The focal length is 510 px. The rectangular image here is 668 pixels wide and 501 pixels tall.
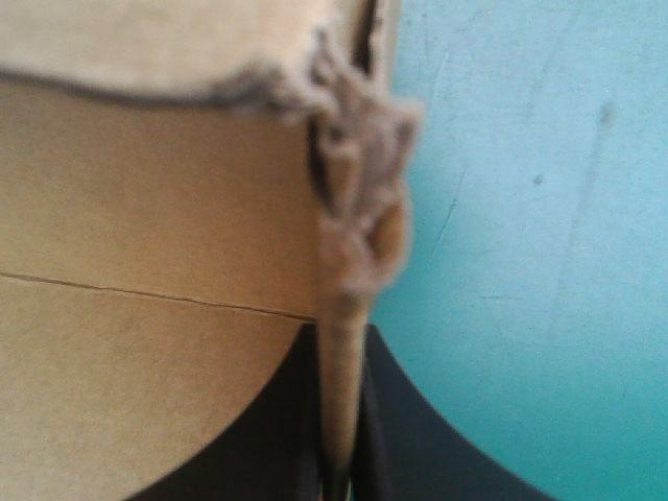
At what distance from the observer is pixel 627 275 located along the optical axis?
0.23 meters

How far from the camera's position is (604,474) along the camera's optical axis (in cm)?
24.1

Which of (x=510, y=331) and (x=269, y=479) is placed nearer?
(x=269, y=479)

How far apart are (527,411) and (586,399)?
0.087 ft

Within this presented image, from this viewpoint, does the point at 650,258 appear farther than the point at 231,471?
Yes

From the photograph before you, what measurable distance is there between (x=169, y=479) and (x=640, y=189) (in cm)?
22.5

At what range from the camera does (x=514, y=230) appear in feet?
0.76

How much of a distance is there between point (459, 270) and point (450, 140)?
0.06 meters

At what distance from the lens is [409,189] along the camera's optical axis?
233 millimetres

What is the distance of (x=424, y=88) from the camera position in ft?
0.74

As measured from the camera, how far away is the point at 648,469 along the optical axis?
0.24 m

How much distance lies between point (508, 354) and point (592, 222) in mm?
69

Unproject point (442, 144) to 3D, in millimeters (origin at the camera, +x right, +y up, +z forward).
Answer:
(48, 36, 229)

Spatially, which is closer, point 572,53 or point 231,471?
point 231,471

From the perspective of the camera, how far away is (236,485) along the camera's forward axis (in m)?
0.06

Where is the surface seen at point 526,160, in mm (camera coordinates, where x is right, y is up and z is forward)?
(84, 29, 226)

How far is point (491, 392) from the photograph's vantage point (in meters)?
0.24
